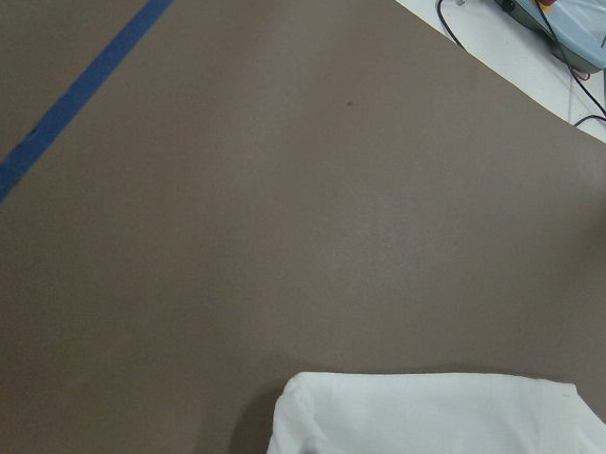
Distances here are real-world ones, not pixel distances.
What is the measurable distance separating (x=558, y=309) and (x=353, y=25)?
0.738 feet

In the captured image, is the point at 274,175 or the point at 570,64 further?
the point at 570,64

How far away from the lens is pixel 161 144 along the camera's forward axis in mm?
233

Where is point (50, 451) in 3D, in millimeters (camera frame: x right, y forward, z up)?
(-88, 167, -78)

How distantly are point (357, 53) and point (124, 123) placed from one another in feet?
0.537

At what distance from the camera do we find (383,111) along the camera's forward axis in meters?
0.309

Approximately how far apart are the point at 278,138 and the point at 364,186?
55 mm

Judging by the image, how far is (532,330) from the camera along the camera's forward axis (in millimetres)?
291

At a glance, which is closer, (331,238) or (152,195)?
(152,195)

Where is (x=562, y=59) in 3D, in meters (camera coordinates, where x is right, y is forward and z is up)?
(0.338, 0.647, 0.219)

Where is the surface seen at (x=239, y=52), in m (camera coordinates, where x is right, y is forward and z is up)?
(-0.036, 0.277, 0.099)

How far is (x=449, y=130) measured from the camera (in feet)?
1.082

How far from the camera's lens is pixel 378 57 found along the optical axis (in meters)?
0.328

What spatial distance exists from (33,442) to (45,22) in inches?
7.35

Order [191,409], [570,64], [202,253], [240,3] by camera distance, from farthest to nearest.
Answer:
[570,64] → [240,3] → [202,253] → [191,409]

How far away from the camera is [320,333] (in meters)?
0.231

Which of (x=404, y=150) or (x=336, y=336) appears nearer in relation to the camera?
(x=336, y=336)

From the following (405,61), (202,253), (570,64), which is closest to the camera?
(202,253)

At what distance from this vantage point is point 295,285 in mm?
235

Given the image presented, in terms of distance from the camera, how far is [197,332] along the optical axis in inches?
8.10

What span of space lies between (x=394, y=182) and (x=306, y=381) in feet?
0.431

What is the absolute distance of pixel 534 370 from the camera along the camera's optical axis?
0.279m

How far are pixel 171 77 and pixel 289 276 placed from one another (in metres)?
0.118
